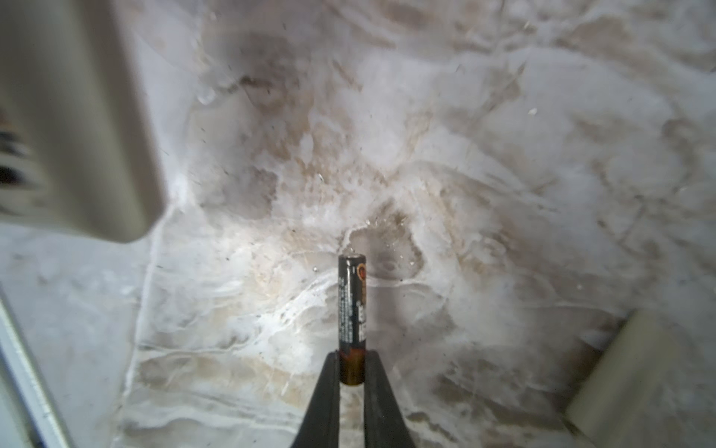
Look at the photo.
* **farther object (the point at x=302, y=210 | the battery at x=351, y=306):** The point at x=302, y=210
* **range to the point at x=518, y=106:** 114 millimeters
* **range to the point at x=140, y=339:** 123 millimeters
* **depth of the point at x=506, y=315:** 114 millimeters
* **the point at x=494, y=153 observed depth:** 114 millimeters
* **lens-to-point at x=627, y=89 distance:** 112 millimeters
